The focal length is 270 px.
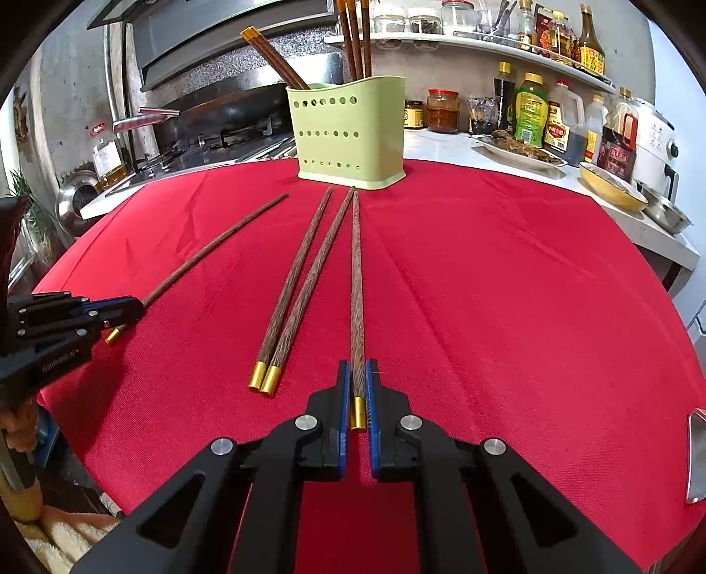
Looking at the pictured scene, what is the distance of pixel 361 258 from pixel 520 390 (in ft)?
0.467

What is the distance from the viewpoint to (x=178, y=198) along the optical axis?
1.197 ft

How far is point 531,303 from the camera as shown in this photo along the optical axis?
16.1cm

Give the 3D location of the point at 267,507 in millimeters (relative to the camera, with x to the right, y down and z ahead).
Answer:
(-20, 45, 45)

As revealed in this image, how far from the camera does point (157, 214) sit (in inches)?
13.03

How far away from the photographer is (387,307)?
0.548ft

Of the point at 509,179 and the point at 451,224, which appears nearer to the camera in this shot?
the point at 451,224

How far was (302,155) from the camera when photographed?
0.324m

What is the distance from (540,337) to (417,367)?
0.275 ft

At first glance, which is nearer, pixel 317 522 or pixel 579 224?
pixel 317 522

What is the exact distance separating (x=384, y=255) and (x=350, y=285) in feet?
0.135

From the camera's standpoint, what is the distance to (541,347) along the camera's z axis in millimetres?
136

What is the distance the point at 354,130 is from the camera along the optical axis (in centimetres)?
25.9

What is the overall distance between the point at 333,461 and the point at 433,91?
0.808 m

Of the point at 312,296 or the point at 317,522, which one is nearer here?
the point at 317,522

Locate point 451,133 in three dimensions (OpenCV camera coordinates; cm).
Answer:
(26.3, -46.8, 61.6)

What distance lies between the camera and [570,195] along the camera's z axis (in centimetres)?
30.9

